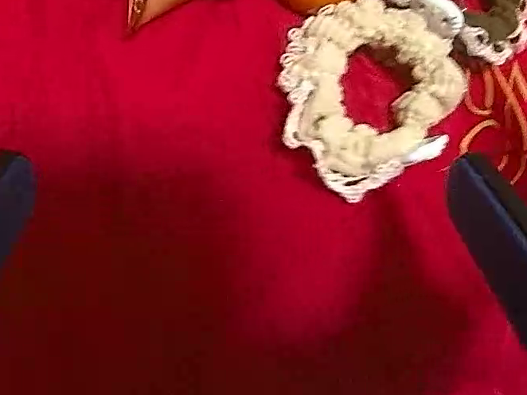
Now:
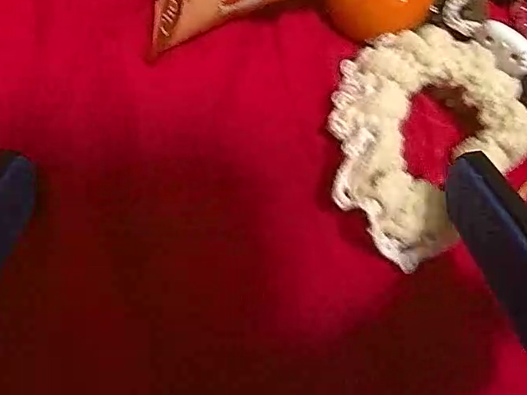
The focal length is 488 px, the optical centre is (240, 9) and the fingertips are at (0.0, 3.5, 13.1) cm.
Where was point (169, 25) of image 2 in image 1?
[141, 4]
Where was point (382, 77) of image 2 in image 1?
[322, 39]
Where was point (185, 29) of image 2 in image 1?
[153, 8]
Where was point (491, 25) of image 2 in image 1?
out of view
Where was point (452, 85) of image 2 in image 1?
[386, 45]
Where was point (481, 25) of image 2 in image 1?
out of view
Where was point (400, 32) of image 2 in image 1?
[339, 3]
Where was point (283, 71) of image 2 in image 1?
[237, 39]
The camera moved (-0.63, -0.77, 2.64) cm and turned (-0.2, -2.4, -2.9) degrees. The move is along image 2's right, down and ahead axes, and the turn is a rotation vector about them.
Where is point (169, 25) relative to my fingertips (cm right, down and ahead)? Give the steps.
Same point in image 1: (141, 4)
Lens distortion: small
Without the rotation = (141, 4) rotated by (0.2, 2.4, 2.9) degrees = (163, -2)
Disparity in y = -2 - 25 = -27 px
Pixels from centre = -2 - 9 = -11 px
Depth = (focal length * move down - pixels from centre * move ahead) / disparity = (488 * (-0.77) - (-11) * 2.64) / (-27) = (-375.76 - (-29.04)) / (-27) = -346.72 / (-27) = 12.8 cm
Right of the camera = (x - centre x) * depth / focal length = (169 - 240) * 12.8 / 488 = -1.9 cm
Down from the camera = (y - centre y) * depth / focal length = (25 - 9) * 12.8 / 488 = 0.4 cm
From the fingertips = (right, down, depth) - fingertips = (-1.9, 0.4, 12.8) - (0.0, 3.5, 13.1) = (-1.9, -3.1, -0.3) cm
Would the fingertips close on that exact spot? no
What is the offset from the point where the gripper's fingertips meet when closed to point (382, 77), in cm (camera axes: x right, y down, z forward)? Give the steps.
Same point in image 1: (322, 39)
Lens distortion: too large to triangulate
Estimated depth: about 12.8 cm
Right of the camera: about 3.9 cm
Down from the camera: about 1.8 cm
From the fingertips = (right, down, depth) - fingertips = (3.9, 1.8, 12.8) - (0.0, 3.5, 13.1) = (3.9, -1.7, -0.3) cm
Would the fingertips close on that exact spot? maybe
